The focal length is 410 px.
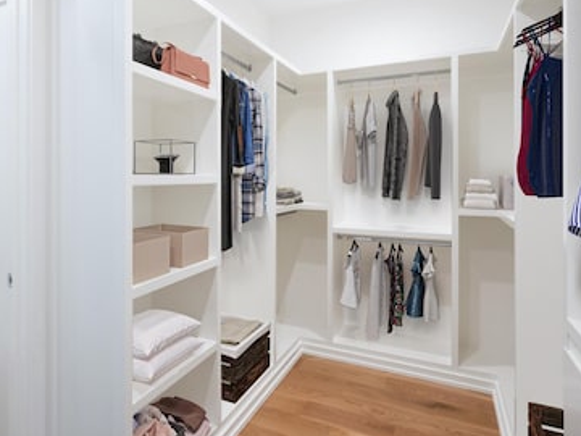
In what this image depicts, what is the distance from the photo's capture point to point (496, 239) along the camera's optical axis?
305 cm

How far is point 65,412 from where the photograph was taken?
56.7 inches

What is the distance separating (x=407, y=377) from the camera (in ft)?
9.31

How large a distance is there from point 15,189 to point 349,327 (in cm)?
260

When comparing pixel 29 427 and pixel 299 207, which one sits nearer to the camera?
pixel 29 427

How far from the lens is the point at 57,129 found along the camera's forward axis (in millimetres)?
1350

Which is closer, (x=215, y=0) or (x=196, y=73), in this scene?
(x=196, y=73)

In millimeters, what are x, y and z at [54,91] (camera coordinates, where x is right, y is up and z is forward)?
(-856, 457, 1342)

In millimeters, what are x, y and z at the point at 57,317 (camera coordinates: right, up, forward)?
(-840, -354, 1409)

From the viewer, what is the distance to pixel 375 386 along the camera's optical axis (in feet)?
8.79

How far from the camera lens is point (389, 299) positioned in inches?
121

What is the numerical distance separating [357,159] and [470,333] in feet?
4.59

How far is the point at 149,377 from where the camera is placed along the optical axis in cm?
147

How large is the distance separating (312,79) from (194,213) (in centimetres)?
167

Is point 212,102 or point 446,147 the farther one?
point 446,147

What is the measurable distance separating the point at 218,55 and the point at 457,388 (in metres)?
2.36

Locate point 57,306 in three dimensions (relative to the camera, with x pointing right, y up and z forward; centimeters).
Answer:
(-84, -31, 140)

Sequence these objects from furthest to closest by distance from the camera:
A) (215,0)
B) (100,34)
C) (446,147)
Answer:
(446,147) > (215,0) > (100,34)

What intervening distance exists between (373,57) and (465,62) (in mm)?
682

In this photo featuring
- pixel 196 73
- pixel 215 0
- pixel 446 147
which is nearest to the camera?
pixel 196 73

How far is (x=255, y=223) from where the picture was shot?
256 centimetres

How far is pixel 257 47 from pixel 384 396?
6.89 ft

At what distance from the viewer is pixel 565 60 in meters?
1.09
